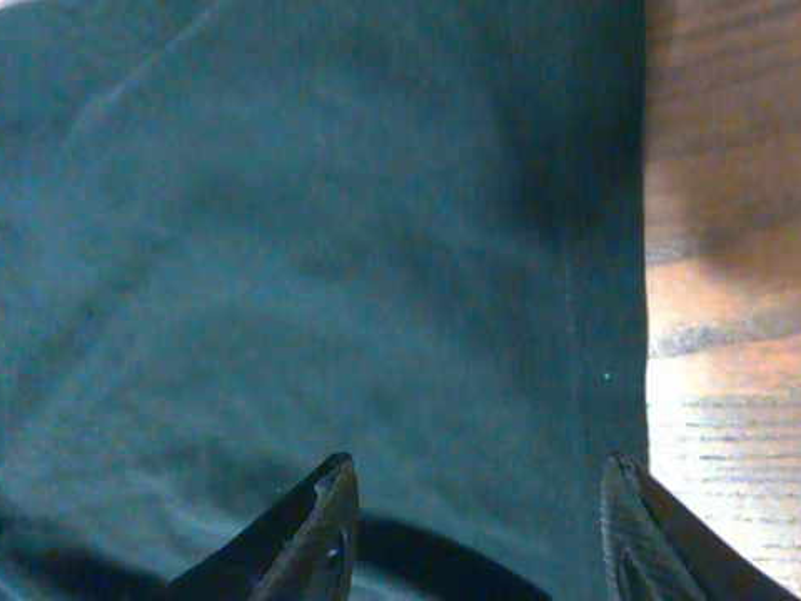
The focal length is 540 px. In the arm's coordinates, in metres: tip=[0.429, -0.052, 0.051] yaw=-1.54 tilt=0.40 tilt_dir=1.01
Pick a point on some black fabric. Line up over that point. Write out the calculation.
Black fabric: pixel (297, 256)
Where the gripper would land: (555, 378)
Offset right in the image ≈ -0.083 m
Offset up in the image ≈ 0.031 m
Image right, in the arm's axes = (cos(yaw), sin(yaw)) = (cos(-1.54), sin(-1.54)) = (0.031, -1.000)
Image up, in the arm's axes = (-sin(yaw), cos(yaw)) = (1.000, 0.031)
Move = offset right * image right + offset up * image up = -0.083 * (0.031, -1.000) + 0.031 * (1.000, 0.031) = (0.028, 0.084) m
Goal = tip + move = (0.429, -0.052) + (0.028, 0.084) = (0.457, 0.032) m
Distance to move = sqrt(0.028^2 + 0.084^2) = 0.089 m
Lined up before the move (within 0.02 m)? 0.089 >= 0.02, so no
